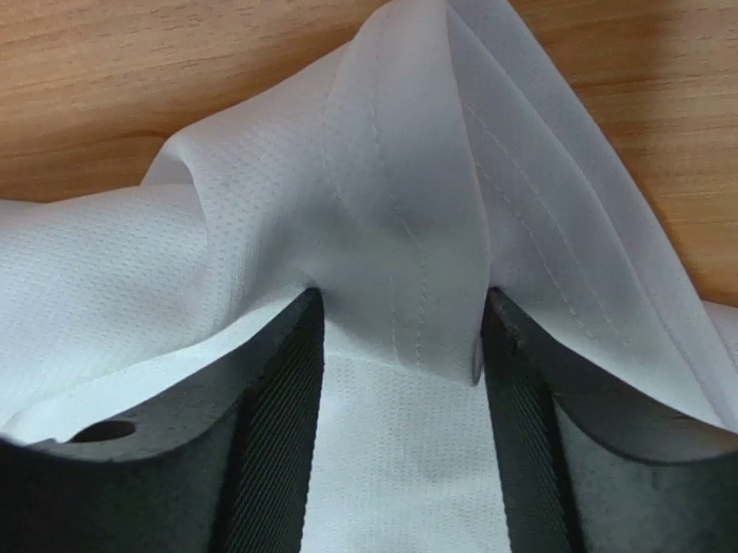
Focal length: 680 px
How far are you from the white cloth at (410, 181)? Measure from the fingertips. Answer in a sentence.
I estimate 0.038m.
